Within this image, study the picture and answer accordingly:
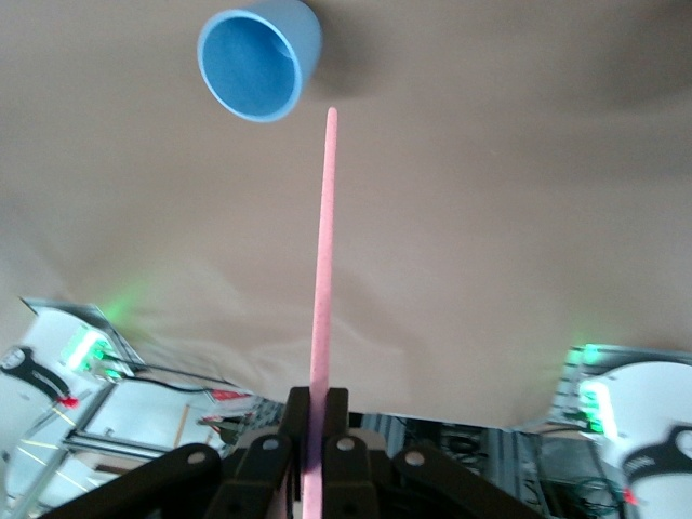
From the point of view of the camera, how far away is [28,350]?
2.634ft

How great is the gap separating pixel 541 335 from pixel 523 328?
0.092 feet

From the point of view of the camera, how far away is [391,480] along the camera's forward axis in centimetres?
10.9

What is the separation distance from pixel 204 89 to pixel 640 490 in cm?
67.0

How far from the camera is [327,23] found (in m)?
0.369

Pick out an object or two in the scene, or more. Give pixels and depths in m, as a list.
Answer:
- chopstick [320,303]: 0.168 m
- blue cup [260,58]: 0.368 m

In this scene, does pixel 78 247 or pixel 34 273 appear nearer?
pixel 78 247

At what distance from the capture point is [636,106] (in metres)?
0.359

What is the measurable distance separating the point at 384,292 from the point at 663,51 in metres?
0.390

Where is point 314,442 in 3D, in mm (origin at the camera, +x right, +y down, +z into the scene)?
(-11, 61, 139)

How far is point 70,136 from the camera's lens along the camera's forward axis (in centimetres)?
52.3

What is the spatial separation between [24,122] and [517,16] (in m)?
0.579

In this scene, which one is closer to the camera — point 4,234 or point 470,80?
point 470,80

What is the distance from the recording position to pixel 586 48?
1.110ft

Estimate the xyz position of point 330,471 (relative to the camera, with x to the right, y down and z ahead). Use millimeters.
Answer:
(-5, 53, 105)

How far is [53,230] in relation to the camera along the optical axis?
0.664 metres

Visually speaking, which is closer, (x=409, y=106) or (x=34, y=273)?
(x=409, y=106)

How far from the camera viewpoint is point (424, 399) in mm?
763
